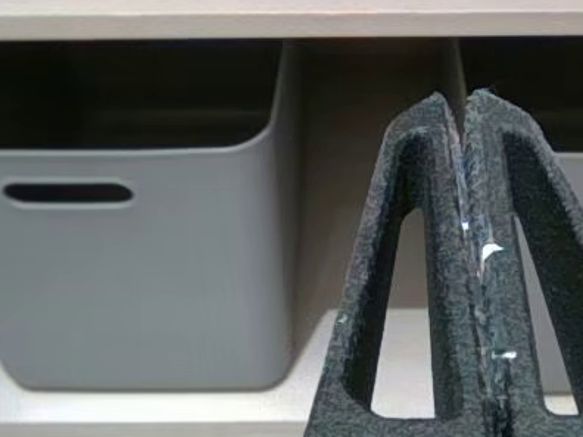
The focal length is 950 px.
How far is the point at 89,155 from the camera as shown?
58.1 cm

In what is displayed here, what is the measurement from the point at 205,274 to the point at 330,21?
0.247m

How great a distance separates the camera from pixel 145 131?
2.985 ft

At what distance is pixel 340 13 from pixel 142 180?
18.3 cm

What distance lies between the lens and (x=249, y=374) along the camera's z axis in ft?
2.568

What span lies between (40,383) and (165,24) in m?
0.414

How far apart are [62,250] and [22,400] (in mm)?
212

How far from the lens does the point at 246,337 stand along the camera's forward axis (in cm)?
74.0

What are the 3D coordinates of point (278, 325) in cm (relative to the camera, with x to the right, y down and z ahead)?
(-0.8, 8.0, 73.4)

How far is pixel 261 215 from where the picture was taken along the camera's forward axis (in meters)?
0.625

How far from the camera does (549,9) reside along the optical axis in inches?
18.48

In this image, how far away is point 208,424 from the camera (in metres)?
0.804

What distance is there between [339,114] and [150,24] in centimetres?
44.6

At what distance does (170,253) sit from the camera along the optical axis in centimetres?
65.3

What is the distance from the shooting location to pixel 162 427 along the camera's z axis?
2.653 feet

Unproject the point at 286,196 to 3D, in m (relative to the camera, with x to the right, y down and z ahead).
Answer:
(-0.002, -0.016, 0.659)

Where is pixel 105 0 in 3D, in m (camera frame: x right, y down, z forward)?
(-0.094, -0.112, 0.493)
